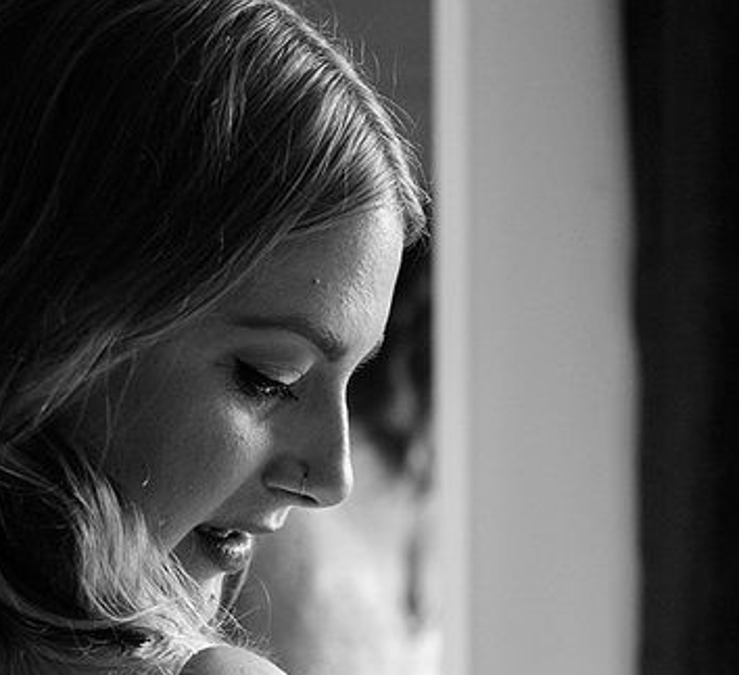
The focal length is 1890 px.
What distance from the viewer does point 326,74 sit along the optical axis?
1032 millimetres

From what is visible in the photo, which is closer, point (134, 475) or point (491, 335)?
point (134, 475)

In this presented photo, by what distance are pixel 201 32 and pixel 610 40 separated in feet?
4.85

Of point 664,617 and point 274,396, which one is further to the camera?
point 664,617

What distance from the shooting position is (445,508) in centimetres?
231

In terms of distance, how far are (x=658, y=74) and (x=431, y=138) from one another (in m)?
0.29

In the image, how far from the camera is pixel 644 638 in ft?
7.54

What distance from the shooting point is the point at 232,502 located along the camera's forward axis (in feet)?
3.66

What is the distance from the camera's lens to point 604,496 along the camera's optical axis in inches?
92.8

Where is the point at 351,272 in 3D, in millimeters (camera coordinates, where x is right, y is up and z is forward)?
(-10, 35, 1030)

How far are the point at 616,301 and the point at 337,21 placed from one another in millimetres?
492

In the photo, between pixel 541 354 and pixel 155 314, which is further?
pixel 541 354

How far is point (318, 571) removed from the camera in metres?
2.33

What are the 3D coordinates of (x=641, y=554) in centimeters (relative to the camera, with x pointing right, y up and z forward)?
(33, -27, 232)

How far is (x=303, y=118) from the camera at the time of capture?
1002 millimetres

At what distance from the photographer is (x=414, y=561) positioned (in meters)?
2.33

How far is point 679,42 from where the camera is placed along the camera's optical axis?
7.50 feet

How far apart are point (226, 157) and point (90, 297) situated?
0.33 ft

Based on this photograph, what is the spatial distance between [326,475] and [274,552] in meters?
1.23

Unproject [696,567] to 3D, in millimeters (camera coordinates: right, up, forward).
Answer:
(394, -277, 2278)

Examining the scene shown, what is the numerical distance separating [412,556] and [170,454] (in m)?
1.34
